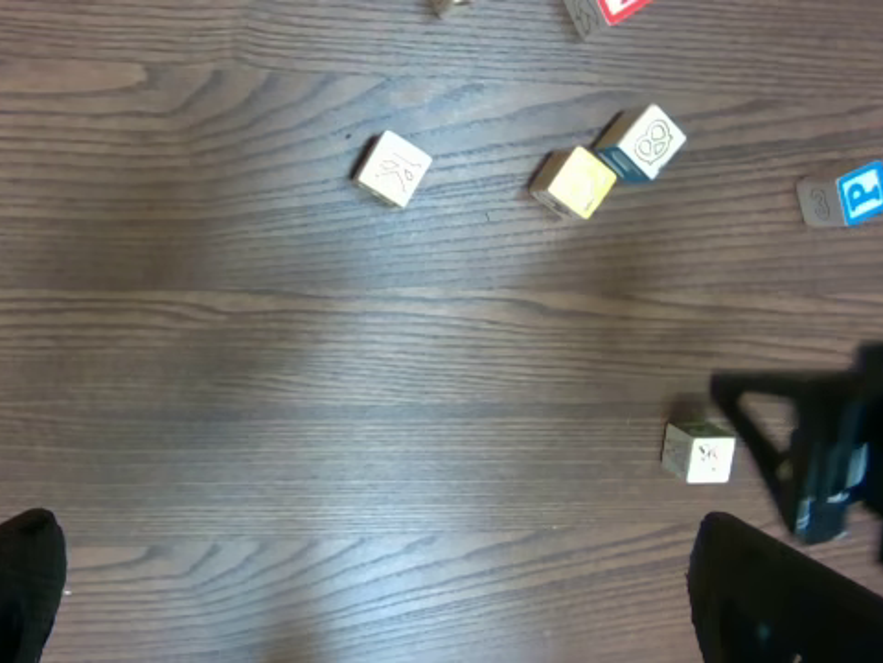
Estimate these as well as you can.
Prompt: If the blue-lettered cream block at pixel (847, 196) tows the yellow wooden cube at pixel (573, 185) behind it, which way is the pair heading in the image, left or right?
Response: right

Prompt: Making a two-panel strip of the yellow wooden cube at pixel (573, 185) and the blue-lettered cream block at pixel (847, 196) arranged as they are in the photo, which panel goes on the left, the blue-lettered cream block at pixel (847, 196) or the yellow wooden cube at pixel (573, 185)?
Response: the yellow wooden cube

